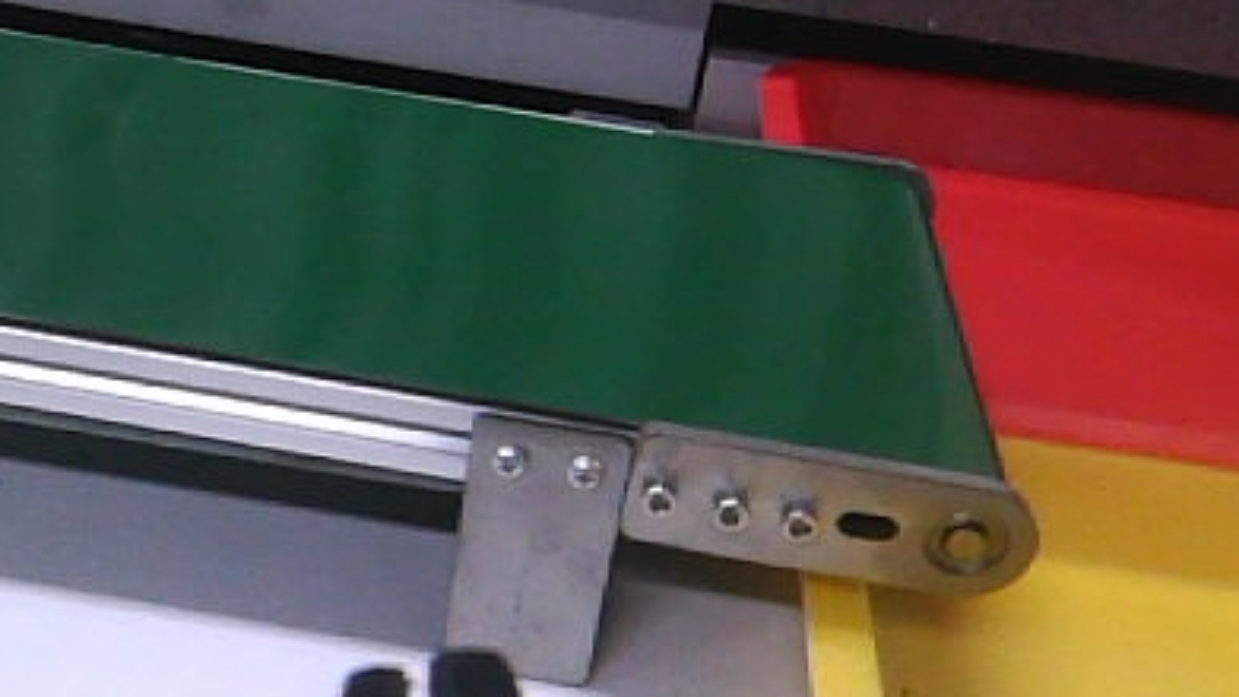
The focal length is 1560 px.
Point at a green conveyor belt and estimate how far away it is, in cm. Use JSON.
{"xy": [467, 251], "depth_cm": 37.5}
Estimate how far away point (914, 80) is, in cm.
59.7
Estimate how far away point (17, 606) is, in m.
0.357
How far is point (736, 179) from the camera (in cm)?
42.3
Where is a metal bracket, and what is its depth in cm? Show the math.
Location: (543, 489)
Edges: (460, 535), (610, 562)
Apparent size = √((610 − 460)² + (562 − 535)²) = 152 px
Real size ≈ 3.2 cm
Depth = focal length × real size / apparent size = 1560 × 3.2 / 152 = 32.8 cm
